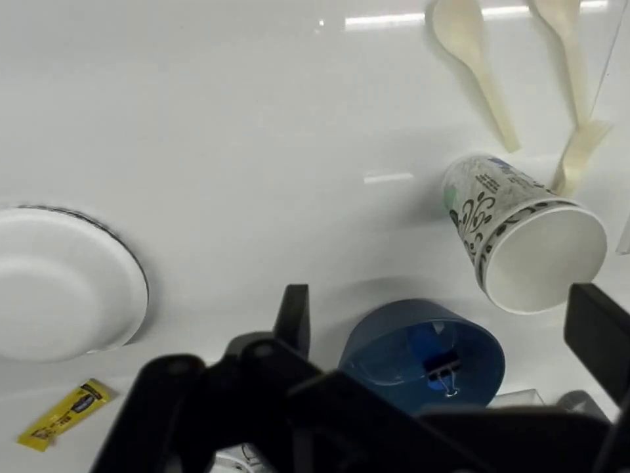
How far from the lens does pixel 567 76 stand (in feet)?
1.22

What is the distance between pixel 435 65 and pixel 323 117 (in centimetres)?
9.2

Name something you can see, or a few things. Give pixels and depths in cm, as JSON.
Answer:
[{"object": "black paper clip", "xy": [441, 366], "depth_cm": 43.8}, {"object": "white kitchen counter", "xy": [223, 145], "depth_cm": 37.1}, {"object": "blue bowl", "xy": [380, 332], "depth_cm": 41.3}]

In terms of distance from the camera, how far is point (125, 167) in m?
0.37

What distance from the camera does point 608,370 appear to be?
0.423 feet

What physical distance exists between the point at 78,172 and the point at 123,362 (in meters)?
0.20

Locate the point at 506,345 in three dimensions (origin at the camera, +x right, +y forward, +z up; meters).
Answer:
(0.220, 0.538, -0.125)

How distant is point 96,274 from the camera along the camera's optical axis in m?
0.38

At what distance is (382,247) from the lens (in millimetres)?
441

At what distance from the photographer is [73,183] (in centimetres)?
37.4

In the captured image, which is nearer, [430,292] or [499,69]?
[499,69]

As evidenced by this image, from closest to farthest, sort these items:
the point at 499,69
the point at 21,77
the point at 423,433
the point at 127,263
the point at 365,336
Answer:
the point at 423,433
the point at 21,77
the point at 499,69
the point at 127,263
the point at 365,336

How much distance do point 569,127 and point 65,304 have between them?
0.43 metres

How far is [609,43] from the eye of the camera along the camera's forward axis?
36.1 centimetres

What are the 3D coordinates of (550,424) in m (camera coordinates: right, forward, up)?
(0.045, 0.089, -0.036)

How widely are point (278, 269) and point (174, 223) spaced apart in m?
0.10

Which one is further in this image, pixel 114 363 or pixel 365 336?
pixel 114 363

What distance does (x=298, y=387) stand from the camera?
0.10 m
